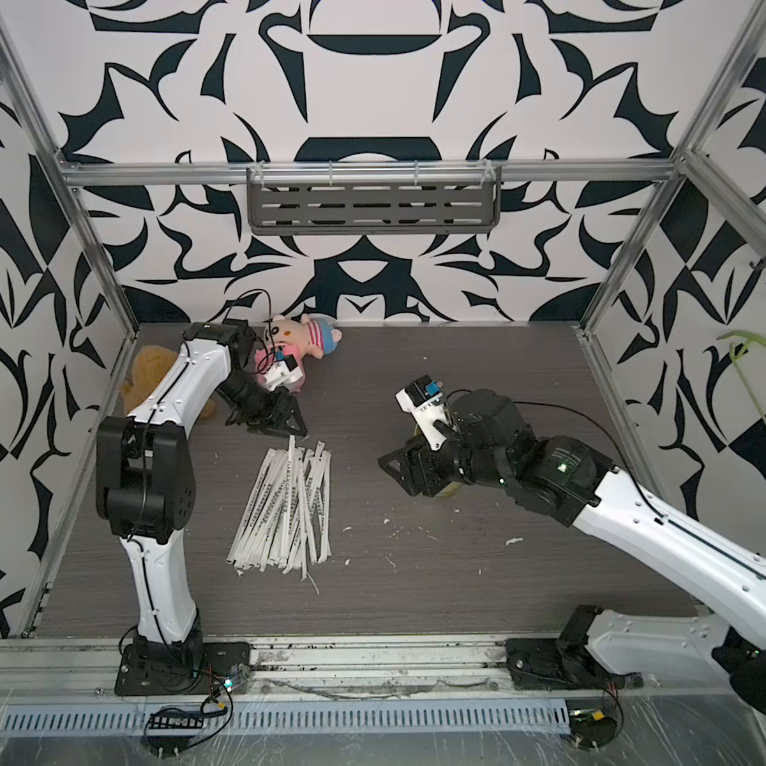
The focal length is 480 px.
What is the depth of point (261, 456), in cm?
98.9
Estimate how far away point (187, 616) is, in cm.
65.5
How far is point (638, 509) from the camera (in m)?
0.47
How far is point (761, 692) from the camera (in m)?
0.43
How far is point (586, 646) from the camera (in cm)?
64.1
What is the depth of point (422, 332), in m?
1.25
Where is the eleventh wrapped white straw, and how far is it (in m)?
(325, 550), 0.866 m
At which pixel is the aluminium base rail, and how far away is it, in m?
(410, 670), 0.764 m
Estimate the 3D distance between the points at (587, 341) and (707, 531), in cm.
88.7
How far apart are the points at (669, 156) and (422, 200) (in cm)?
47.9
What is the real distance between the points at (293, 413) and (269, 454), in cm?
19.4
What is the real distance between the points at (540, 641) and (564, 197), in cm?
85.0
